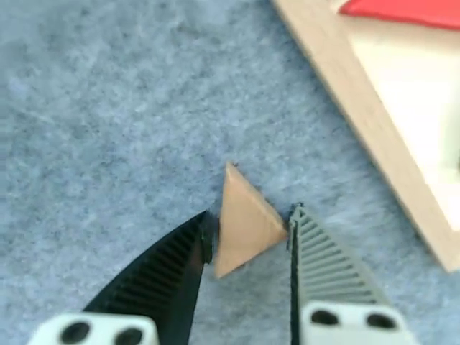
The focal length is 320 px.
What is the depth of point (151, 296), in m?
0.086
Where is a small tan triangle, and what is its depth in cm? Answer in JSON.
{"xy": [244, 223], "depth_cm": 11.2}
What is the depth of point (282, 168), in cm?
11.1
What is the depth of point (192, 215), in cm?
11.9
